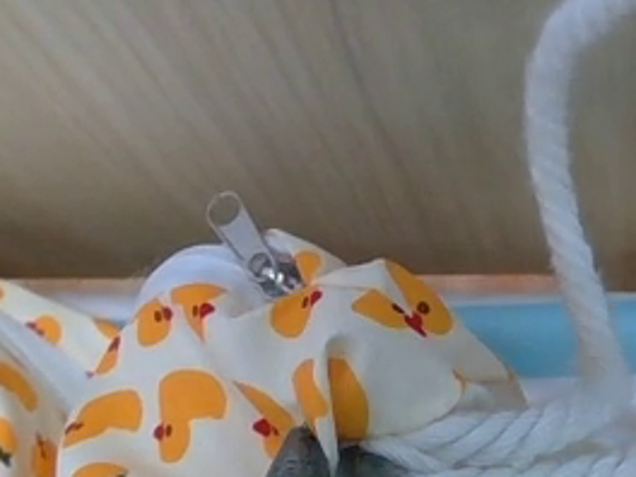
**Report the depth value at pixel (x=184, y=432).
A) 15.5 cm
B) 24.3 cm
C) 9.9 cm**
A)

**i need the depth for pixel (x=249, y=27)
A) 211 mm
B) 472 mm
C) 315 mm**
A)

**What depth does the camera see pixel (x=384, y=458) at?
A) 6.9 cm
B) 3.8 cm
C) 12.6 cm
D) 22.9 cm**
C)

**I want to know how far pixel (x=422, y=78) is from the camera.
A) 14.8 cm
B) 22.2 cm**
B)

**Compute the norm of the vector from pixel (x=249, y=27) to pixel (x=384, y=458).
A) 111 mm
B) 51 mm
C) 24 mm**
A)

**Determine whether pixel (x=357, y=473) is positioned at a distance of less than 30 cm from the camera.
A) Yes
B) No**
A)

